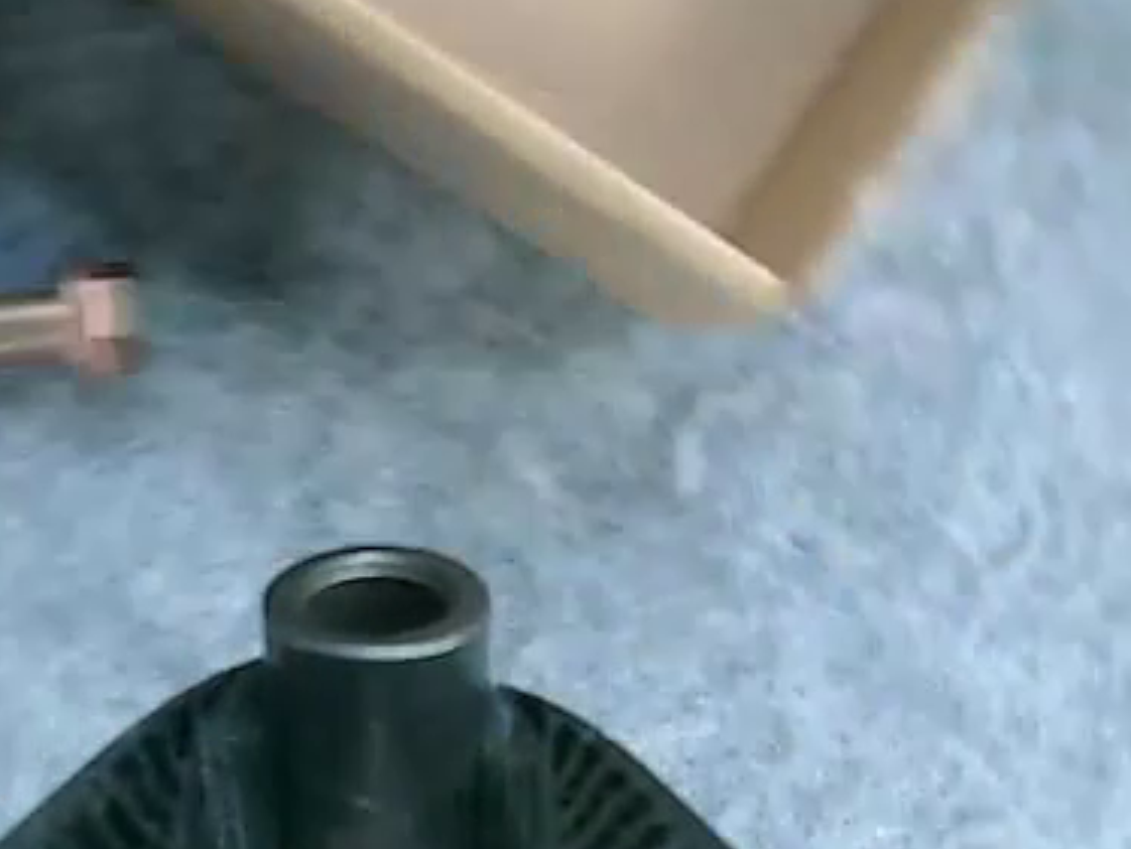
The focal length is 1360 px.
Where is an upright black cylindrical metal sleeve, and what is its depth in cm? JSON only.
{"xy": [376, 796], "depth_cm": 11.1}
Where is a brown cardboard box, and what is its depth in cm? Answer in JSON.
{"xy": [446, 116], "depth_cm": 14.9}
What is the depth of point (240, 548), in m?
0.200
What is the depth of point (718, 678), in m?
0.204
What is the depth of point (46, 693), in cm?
19.9
